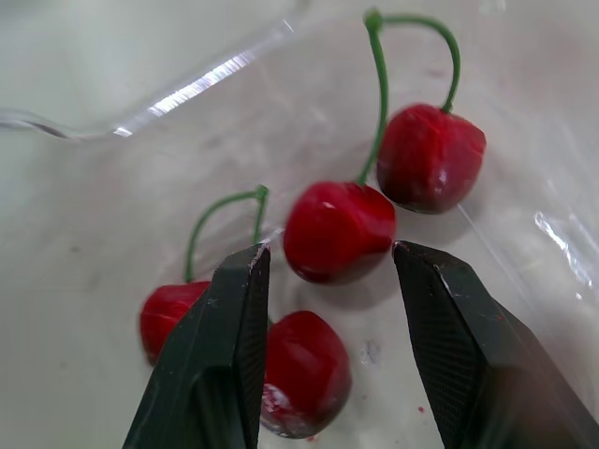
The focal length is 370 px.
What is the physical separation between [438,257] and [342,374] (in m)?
0.043

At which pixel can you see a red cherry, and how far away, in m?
(339, 230), 0.094 m

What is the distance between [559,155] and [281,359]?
0.101 metres

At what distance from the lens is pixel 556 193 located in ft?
0.356

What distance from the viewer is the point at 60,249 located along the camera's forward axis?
4.94 inches

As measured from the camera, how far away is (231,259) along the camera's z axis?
3.28 inches

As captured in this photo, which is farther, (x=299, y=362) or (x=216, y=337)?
(x=299, y=362)

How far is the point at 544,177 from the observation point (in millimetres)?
109

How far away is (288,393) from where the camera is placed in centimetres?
9.3

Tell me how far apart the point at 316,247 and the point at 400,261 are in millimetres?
22

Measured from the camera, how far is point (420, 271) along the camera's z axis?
0.264ft

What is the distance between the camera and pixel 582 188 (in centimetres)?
10.7

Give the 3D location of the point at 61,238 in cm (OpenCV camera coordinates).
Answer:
(-8.2, 0.5, 12.6)

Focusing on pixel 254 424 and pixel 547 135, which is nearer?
pixel 254 424

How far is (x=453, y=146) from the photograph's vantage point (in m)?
0.097

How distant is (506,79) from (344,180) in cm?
6.0

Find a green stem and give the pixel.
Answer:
[383,105]

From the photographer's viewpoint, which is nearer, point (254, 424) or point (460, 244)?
point (254, 424)

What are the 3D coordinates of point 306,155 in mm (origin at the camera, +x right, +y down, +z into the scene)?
(3, -23, 121)
